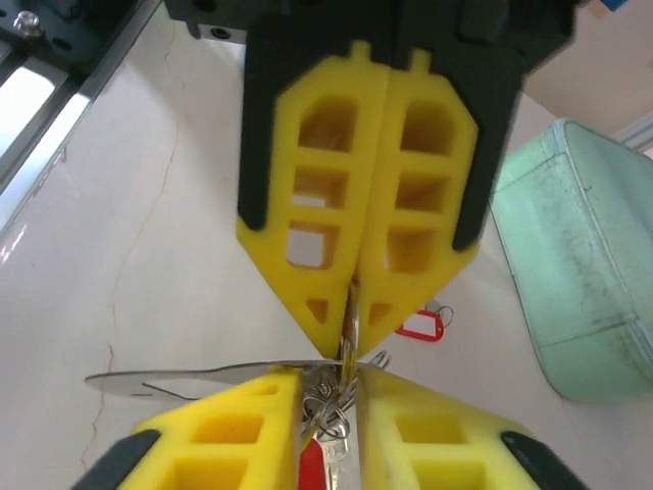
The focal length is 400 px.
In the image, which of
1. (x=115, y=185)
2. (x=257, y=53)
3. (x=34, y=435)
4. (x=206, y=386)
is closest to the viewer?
(x=257, y=53)

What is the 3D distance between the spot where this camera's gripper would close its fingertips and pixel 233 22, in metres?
0.091

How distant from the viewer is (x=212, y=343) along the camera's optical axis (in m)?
0.218

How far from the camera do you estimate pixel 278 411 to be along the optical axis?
7.0 centimetres

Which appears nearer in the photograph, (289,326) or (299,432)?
(299,432)

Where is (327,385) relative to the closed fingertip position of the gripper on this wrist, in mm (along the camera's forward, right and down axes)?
(1, -1, 0)

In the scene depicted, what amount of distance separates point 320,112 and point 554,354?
1.132 feet

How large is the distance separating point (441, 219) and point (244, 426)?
0.054m

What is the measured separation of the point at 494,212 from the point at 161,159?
0.318 metres

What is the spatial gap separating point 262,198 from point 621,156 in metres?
0.478

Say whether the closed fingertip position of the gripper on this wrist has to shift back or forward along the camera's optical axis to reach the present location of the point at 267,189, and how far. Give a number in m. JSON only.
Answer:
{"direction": "back", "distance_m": 0.018}

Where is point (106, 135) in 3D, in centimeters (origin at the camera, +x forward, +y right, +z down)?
(23.8, -13.1, -6.6)

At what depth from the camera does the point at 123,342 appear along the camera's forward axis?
0.646 feet

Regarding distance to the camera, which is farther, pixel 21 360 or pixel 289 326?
pixel 289 326

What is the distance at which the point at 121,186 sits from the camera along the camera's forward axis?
230mm

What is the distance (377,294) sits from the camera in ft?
0.277

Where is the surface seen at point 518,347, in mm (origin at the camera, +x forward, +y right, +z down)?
(345, 168, 89)

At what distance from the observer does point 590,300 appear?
12.47 inches

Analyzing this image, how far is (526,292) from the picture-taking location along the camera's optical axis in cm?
36.4

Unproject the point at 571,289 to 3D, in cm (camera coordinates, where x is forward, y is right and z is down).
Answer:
(33.0, 20.6, 3.7)

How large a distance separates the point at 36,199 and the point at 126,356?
0.308 feet

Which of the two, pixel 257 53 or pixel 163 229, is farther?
pixel 163 229

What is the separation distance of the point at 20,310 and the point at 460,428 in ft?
0.649

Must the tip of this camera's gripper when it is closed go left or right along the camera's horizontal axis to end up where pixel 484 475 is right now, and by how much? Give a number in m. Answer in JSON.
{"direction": "right", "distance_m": 0.022}

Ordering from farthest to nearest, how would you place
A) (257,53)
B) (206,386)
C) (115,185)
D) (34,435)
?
(115,185), (206,386), (34,435), (257,53)

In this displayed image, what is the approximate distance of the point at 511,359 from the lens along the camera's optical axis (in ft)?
1.097

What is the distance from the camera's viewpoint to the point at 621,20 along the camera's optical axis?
0.551 meters
